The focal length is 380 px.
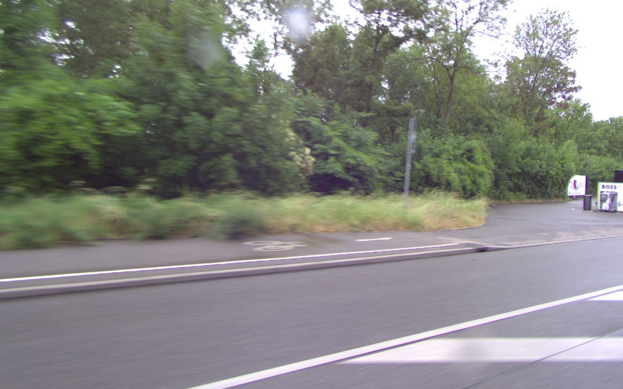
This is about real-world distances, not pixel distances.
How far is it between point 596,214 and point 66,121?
24.6 metres

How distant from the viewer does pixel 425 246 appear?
29.0 ft

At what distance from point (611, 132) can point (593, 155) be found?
17586mm

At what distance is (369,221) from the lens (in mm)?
11696

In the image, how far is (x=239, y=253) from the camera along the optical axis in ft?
29.2

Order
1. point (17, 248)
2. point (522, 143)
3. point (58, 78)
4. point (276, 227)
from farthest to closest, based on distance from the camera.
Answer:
point (522, 143) > point (58, 78) > point (276, 227) > point (17, 248)

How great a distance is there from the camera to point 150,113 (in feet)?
38.0

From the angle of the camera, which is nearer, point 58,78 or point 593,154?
point 58,78

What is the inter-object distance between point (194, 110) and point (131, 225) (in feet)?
13.6

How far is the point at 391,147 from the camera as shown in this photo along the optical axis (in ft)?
76.0

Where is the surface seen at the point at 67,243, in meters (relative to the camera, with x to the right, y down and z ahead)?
(-4.65, 0.90, 7.46)

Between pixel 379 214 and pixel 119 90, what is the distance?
30.0ft

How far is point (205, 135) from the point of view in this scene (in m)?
11.8

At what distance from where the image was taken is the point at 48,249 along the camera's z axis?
698 cm

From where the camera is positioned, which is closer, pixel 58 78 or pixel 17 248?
pixel 17 248

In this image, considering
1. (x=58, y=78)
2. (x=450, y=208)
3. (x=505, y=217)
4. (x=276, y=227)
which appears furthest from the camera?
(x=505, y=217)

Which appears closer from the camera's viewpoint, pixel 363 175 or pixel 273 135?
pixel 273 135

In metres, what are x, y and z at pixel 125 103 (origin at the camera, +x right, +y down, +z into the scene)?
(-5.79, -2.74, 12.06)

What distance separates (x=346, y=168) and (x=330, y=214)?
6823 mm

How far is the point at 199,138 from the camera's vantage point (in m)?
11.8

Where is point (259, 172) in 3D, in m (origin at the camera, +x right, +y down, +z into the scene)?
(-1.86, -0.77, 13.75)

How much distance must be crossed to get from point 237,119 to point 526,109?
3796 centimetres

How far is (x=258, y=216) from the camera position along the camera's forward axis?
9076mm
